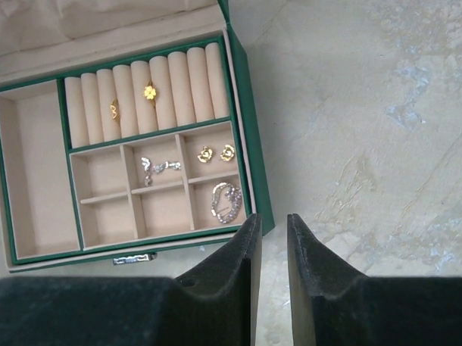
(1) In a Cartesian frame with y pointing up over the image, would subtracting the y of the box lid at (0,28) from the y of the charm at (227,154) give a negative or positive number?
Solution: negative
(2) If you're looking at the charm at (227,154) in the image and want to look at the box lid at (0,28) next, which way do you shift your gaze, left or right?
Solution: left
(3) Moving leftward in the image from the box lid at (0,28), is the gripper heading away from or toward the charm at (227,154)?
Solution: away from
